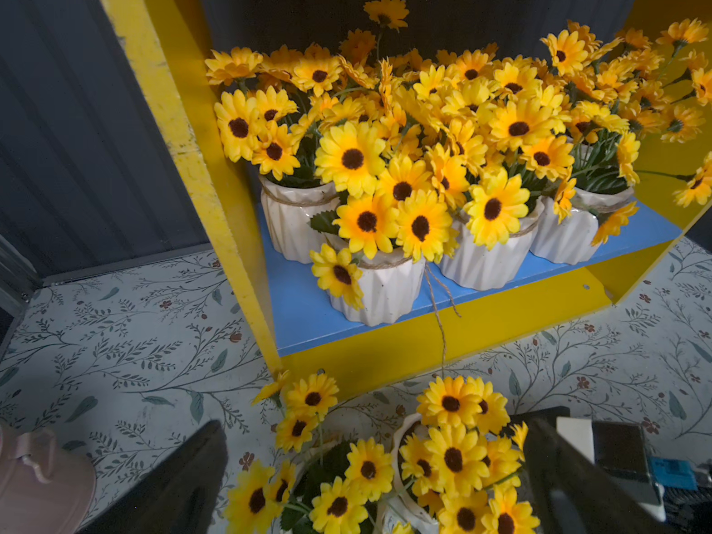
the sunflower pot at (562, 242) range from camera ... 31 cm.
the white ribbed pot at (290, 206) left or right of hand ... Left.
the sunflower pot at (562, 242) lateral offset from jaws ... 19 cm to the right.
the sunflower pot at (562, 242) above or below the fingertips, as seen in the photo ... Above.
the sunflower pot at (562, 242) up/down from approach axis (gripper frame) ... 3 cm down.
